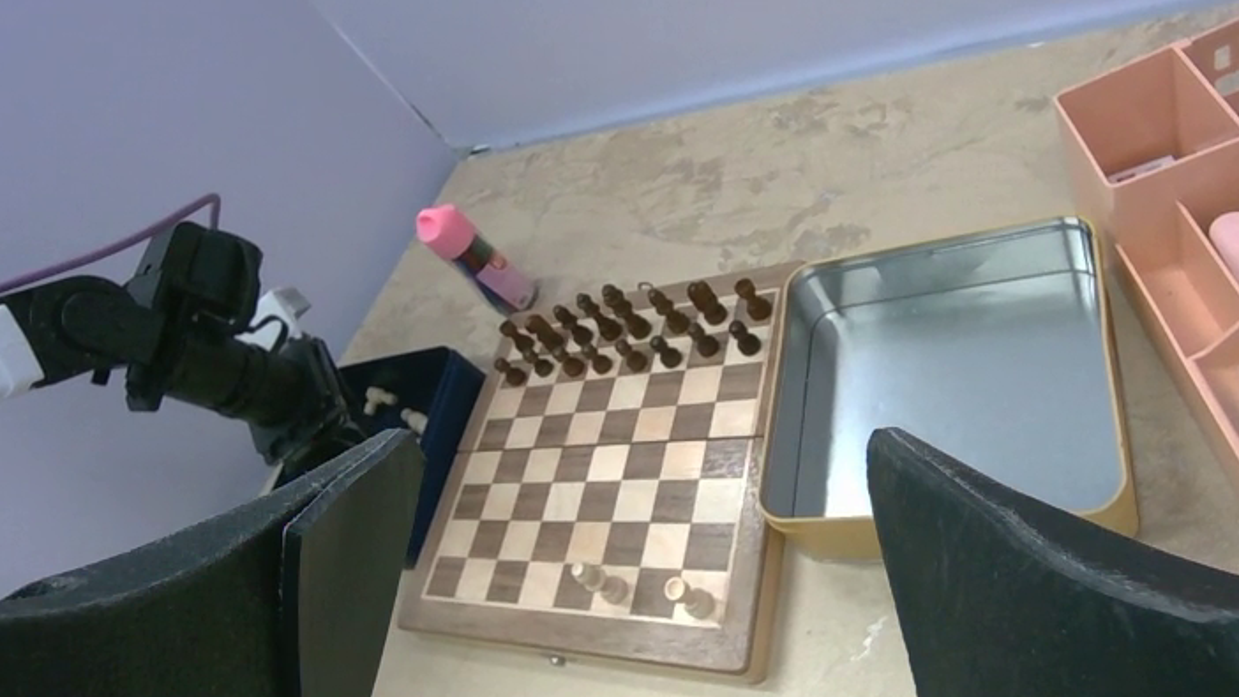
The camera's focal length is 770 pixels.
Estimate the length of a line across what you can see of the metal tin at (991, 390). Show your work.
Real size ≈ 19.2 cm
Endpoints: (770, 422), (1114, 373)
Size in pixels = √((1114 - 770)² + (422 - 373)²) = 347 px
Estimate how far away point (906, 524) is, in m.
0.127
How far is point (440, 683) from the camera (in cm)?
54.4
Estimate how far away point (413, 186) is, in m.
0.993
